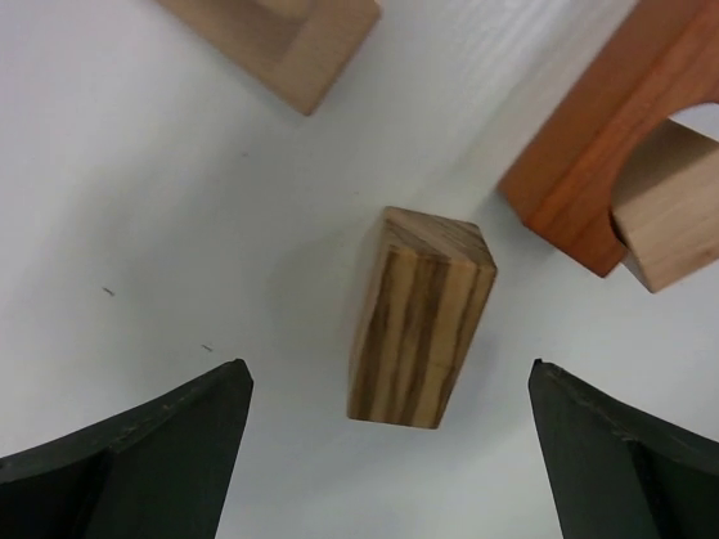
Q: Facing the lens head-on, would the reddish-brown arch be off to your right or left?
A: left
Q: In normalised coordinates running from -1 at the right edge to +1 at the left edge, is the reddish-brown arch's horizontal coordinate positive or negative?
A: negative
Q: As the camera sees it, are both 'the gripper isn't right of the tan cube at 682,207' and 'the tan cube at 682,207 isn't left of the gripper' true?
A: yes
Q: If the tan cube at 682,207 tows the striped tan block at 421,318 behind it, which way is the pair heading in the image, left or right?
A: right
